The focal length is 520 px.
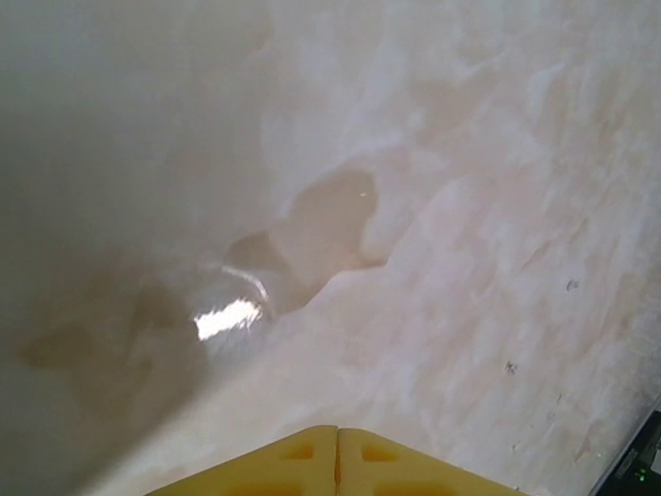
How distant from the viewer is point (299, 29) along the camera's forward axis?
92 mm

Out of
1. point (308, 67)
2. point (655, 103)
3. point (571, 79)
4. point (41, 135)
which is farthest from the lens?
point (655, 103)

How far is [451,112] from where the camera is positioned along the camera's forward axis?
13.0 centimetres

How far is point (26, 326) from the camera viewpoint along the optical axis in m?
0.07

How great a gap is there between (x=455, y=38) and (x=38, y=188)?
9.7cm

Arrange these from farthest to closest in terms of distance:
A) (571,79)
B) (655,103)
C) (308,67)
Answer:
(655,103) → (571,79) → (308,67)

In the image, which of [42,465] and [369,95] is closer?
[42,465]

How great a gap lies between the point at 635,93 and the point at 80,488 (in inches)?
9.52

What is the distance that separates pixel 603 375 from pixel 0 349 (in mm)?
325

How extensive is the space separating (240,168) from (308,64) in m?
0.02

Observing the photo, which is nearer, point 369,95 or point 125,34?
point 125,34

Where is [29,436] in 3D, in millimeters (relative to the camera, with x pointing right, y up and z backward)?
(-45, -28, -77)

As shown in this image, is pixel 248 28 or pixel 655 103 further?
pixel 655 103

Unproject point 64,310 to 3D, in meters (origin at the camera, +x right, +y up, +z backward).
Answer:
(-0.039, -0.009, -0.076)

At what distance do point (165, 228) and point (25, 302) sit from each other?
23mm

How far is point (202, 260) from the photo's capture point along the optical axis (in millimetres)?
90

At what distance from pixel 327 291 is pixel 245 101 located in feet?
0.15

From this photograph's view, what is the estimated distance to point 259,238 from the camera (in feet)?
0.32

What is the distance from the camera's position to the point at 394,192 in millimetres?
122

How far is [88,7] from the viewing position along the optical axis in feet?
0.22

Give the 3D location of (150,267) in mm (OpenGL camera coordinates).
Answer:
(-29, -3, -84)

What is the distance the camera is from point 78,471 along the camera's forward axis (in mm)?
84

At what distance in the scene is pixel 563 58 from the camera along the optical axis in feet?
0.54
